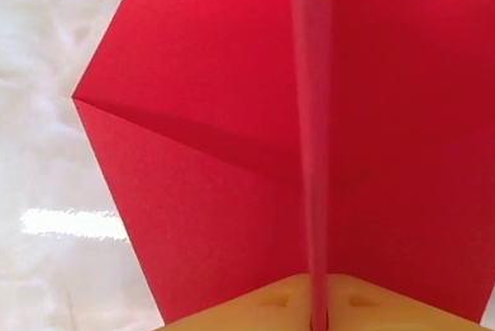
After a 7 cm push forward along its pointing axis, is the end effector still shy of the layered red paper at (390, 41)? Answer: no
